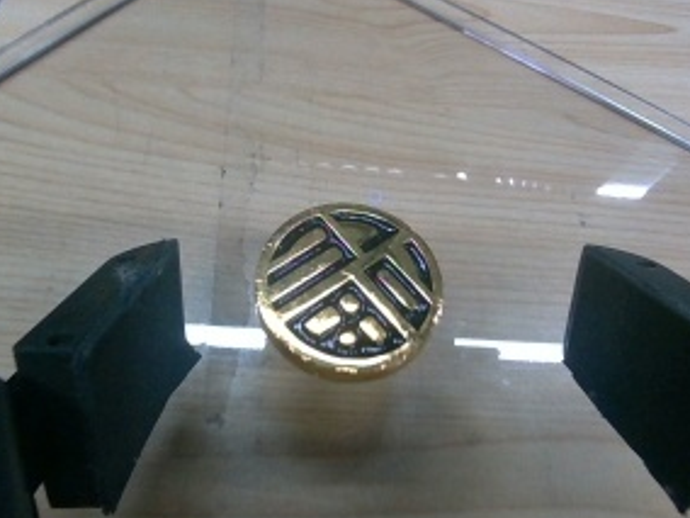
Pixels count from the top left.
width (the gold disc) = 1.3in
